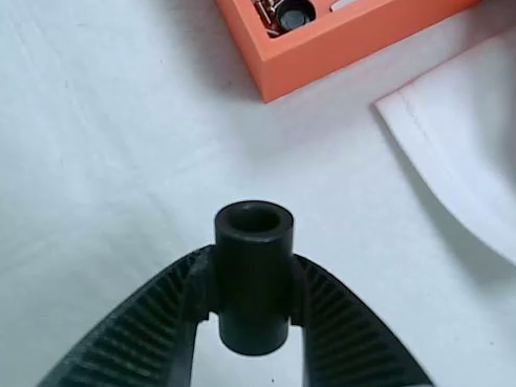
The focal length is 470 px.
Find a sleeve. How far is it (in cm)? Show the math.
Position in the image: (253, 306)
Edge pixels: (255, 201), (255, 355)
Apparent span = 355 - 201 = 154 px
Physical span: about 4.3 cm
Depth = focal length * physical span / apparent span = 470 * 4.3 / 154 = 13.1 cm
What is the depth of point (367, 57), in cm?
19.6
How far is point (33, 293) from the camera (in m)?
0.19
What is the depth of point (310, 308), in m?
0.11
